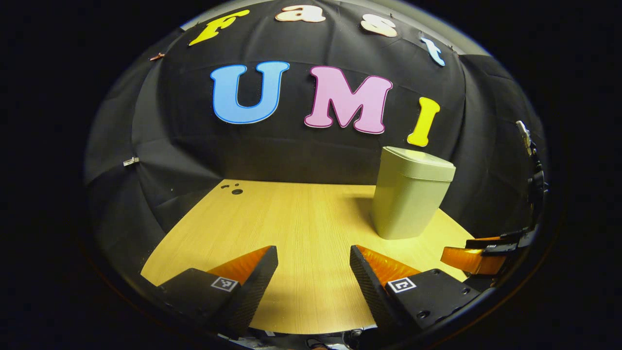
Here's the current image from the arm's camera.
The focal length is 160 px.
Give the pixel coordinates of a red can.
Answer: not in this picture
Where along the depth axis is the light wooden table @ x=291, y=218, counting from the camera? Measure in meters.
Answer: 0.500
Is a pale green desktop garbage bin visible? True or false?
Answer: true
